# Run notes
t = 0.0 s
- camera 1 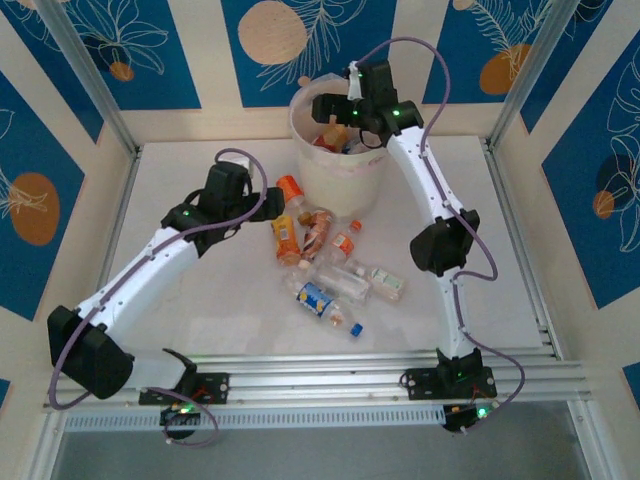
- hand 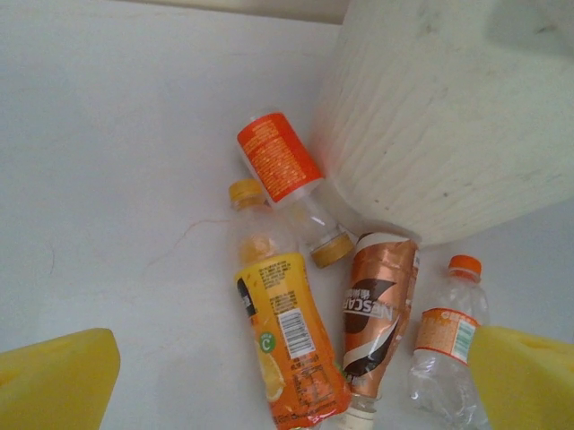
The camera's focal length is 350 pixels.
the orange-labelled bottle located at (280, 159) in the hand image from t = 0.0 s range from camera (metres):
0.317
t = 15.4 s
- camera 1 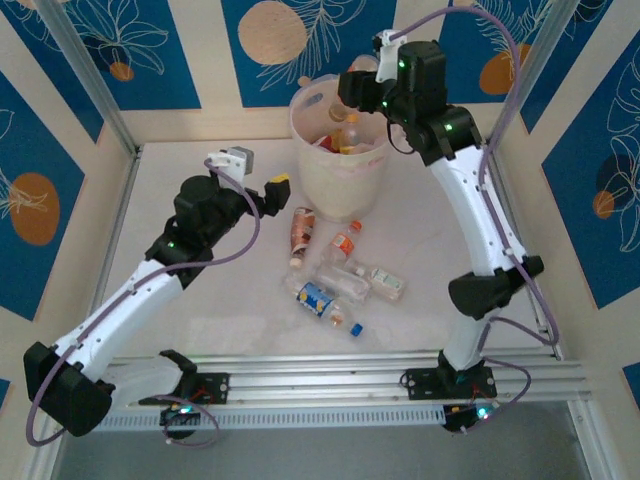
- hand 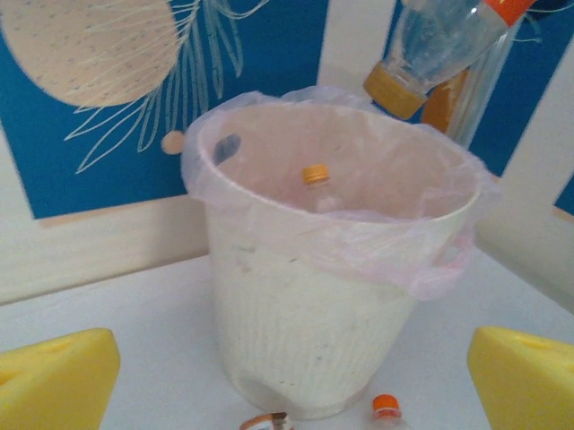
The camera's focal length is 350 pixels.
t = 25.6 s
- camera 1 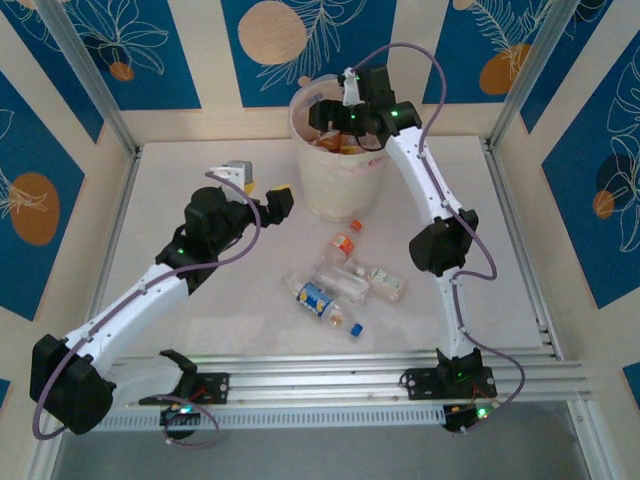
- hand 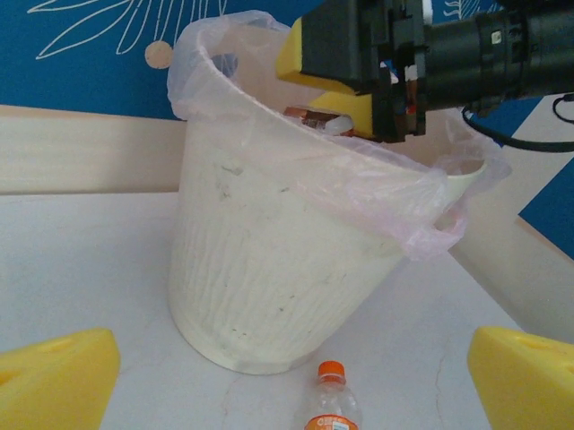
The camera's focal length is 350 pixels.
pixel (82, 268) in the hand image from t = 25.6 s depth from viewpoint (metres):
0.419
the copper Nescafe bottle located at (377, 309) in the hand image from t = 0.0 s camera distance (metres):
0.289
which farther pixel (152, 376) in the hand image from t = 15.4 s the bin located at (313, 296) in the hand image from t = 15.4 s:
pixel (152, 376) in the hand image from t = 15.4 s
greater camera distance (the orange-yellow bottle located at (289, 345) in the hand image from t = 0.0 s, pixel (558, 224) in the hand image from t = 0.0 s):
pixel (558, 224) in the hand image from t = 0.0 s
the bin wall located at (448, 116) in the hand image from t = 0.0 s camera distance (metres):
0.194
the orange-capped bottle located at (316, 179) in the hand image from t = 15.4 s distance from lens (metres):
0.408
